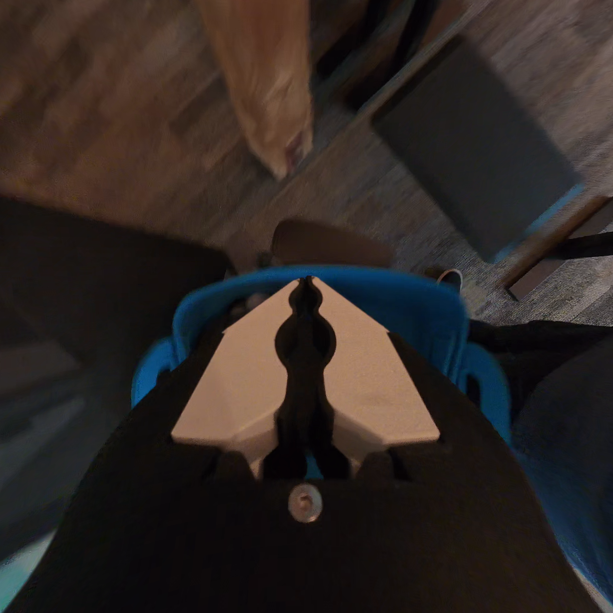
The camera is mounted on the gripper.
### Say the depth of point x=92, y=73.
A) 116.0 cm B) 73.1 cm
A

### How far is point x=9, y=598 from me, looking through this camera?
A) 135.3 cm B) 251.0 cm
A

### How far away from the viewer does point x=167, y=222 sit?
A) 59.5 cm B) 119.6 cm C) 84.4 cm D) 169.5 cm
B

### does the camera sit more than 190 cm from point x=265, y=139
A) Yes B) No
B

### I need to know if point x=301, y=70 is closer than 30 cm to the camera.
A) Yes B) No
B

